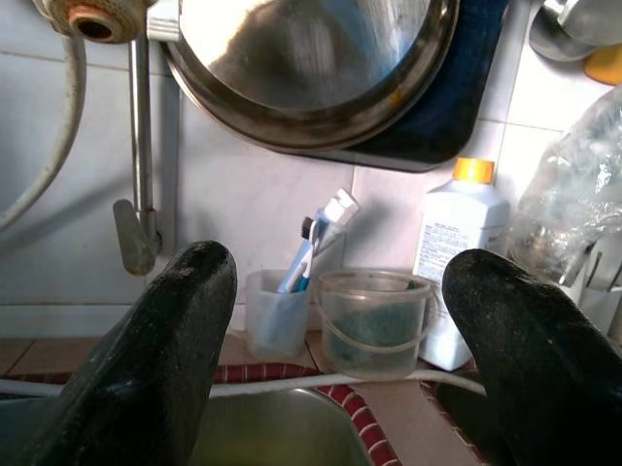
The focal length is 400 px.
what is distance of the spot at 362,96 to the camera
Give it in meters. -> About 0.335 m.
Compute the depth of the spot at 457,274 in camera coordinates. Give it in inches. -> About 3.9 in.
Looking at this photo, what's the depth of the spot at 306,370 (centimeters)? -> About 39.6 cm.
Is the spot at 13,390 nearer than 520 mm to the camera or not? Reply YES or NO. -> YES.
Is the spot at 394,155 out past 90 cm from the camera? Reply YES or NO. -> NO.
